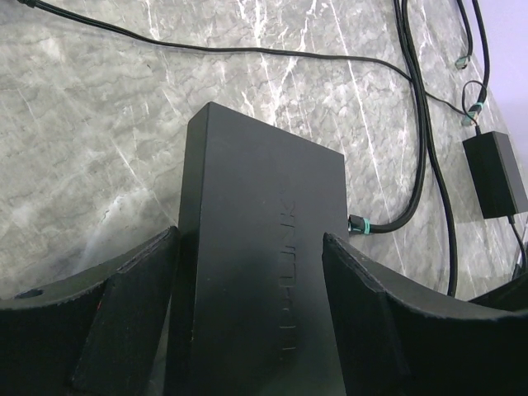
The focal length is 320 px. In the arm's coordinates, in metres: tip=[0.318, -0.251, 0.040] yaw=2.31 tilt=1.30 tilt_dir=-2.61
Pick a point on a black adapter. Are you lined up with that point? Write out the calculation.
Black adapter: at (493, 168)
Where the gripper would land if lowered straight down: (250, 238)
Offset right in the image ≈ 0.353 m
Offset up in the image ≈ 0.137 m
Image right, in the arm's axes = (cos(yaw), sin(yaw)) = (cos(2.31), sin(2.31)) = (-0.674, 0.739)
Image up, in the arm's axes = (-sin(yaw), cos(yaw)) = (-0.739, -0.674)
Move = offset right · image right + offset up · image up = 0.353 · (-0.674, 0.739) + 0.137 · (-0.739, -0.674) = (-0.339, 0.169) m
Target = tip + move = (0.318, -0.251) + (-0.339, 0.169) = (-0.021, -0.082) m
Distance to move = √((-0.339)² + 0.169²) = 0.379 m
Lined up (within 0.02 m)? 0.379 ≥ 0.02, so no
